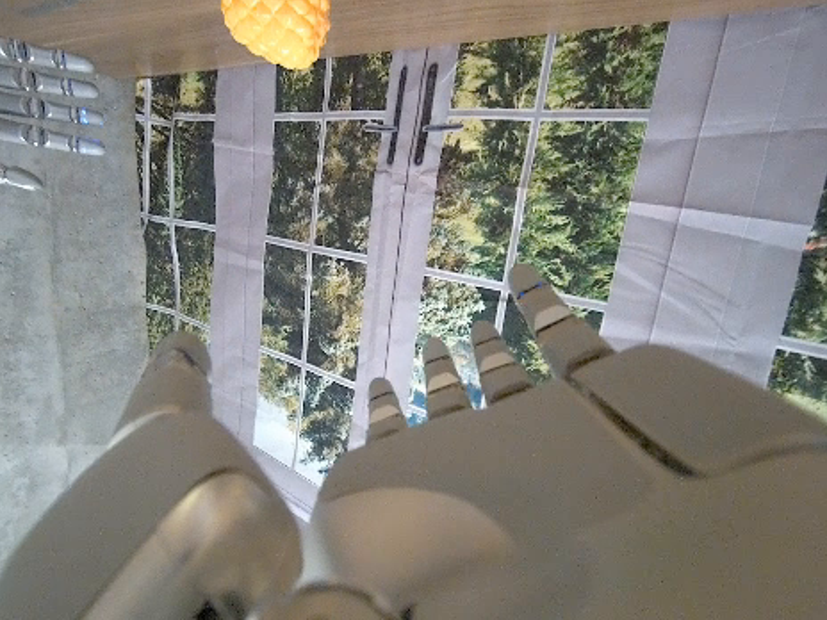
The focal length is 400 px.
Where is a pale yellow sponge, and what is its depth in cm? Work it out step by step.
Position in the image: (275, 8)
Endpoints: (227, 24), (328, 24)
Apparent size = 328 - 227 = 101 px
Actual size ≈ 9.7 cm
Distance = focal length · actual size / apparent size = 400 · 9.7 / 101 = 38.4 cm
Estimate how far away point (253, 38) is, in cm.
38.3
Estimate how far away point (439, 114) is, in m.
0.539
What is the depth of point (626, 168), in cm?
44.0
